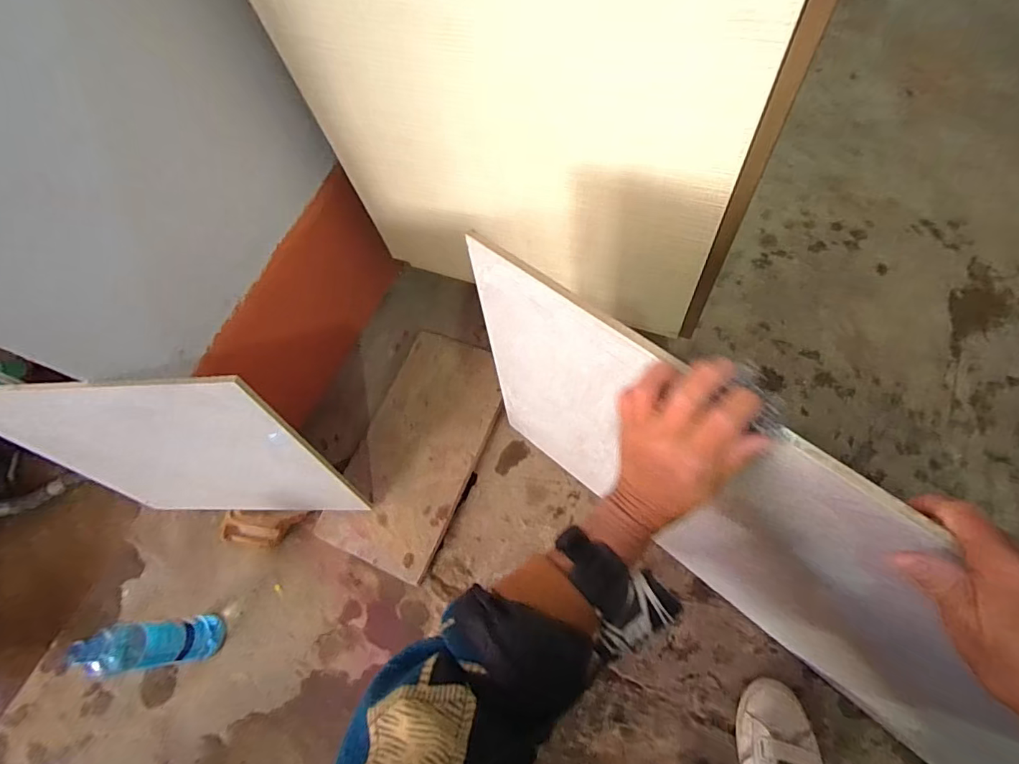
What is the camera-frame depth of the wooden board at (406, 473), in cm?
82.5
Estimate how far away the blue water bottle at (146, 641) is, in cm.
68.5
